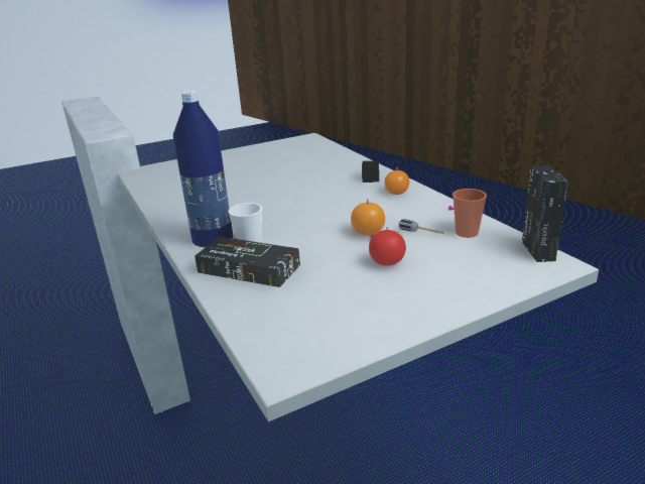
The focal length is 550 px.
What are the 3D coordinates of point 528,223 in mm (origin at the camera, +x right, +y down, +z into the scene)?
(402, -36, 1067)

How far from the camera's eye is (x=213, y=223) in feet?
3.78

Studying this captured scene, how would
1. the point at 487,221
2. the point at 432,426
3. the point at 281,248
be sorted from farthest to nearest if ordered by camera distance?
the point at 432,426 → the point at 487,221 → the point at 281,248

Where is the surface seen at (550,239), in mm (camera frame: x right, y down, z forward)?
(424, -5, 1013)

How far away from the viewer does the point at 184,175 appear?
1.11 meters

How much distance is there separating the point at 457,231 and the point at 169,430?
4.338 feet

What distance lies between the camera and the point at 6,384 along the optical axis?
2228 mm

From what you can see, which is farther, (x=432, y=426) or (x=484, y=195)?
(x=432, y=426)

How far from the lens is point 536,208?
3.346ft

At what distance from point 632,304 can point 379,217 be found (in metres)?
1.85

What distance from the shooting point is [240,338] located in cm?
88.0

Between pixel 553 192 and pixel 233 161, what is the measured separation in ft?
3.25

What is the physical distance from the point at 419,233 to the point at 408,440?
94.8 centimetres

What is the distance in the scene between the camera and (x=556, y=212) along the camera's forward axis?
98.8cm

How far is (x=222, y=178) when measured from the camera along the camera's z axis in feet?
3.73

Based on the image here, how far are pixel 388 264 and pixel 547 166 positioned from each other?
1.157ft

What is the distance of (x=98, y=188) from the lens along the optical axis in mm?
1632

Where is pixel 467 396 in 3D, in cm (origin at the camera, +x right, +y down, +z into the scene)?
(52.6, 56.2, 199.5)

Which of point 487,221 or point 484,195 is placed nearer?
point 484,195

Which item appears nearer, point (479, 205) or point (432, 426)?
point (479, 205)

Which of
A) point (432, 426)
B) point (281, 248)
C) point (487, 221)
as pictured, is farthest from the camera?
point (432, 426)

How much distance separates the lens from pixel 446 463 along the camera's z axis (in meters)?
1.74

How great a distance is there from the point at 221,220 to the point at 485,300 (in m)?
0.56
